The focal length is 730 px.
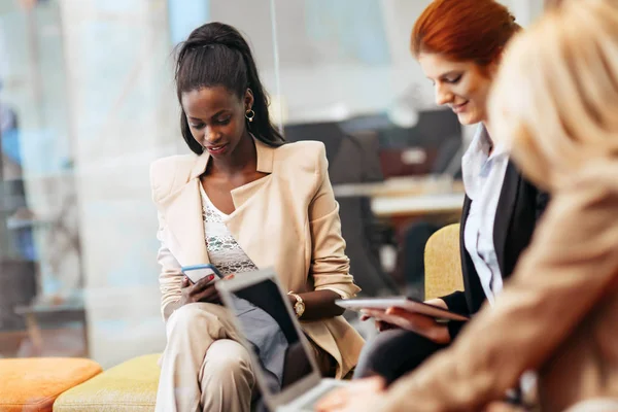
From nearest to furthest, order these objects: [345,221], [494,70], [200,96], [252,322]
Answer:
[252,322] < [494,70] < [200,96] < [345,221]

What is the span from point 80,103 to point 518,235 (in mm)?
2528

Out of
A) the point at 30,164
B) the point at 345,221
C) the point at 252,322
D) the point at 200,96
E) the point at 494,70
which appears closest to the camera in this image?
the point at 252,322

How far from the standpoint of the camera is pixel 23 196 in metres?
3.56

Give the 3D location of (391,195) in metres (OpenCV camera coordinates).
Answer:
(0.50, -0.06, 4.38)

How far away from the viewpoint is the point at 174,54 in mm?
2232

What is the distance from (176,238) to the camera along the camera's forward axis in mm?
2154

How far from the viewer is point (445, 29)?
1710 mm

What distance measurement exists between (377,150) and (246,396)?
199 centimetres

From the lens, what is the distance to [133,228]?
136 inches

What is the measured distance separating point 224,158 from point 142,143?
1.43 metres

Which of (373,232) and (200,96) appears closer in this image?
(200,96)

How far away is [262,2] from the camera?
2.83m

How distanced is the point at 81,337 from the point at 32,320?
0.25 meters

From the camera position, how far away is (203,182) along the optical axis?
7.32 ft

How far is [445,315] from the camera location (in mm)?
1584

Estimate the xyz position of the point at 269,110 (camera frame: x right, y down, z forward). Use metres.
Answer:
(-0.12, -0.30, 2.29)

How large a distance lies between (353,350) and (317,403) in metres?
0.85

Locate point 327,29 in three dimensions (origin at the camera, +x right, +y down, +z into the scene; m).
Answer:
(0.10, -0.98, 4.04)

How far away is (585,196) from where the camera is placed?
0.85 meters

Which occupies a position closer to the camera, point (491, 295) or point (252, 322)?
point (252, 322)

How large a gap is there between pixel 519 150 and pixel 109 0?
9.81 ft

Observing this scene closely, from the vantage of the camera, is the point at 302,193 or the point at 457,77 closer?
the point at 457,77
